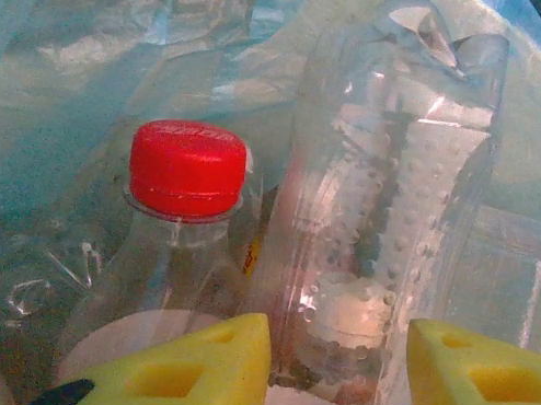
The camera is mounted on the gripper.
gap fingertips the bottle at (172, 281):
5 cm.
